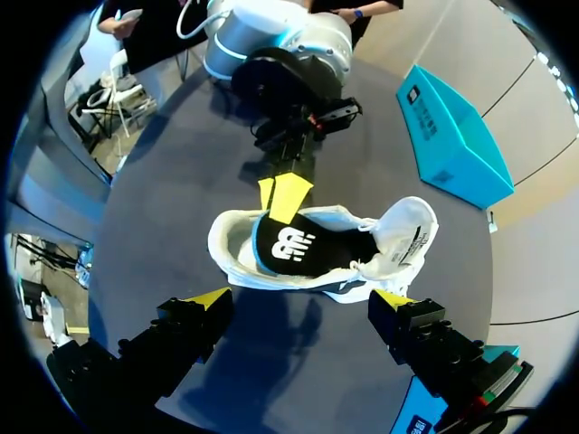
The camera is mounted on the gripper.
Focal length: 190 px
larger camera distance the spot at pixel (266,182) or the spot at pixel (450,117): the spot at pixel (450,117)
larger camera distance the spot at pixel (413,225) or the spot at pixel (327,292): the spot at pixel (327,292)
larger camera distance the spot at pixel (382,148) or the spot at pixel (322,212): the spot at pixel (382,148)
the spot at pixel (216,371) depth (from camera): 19.0 cm
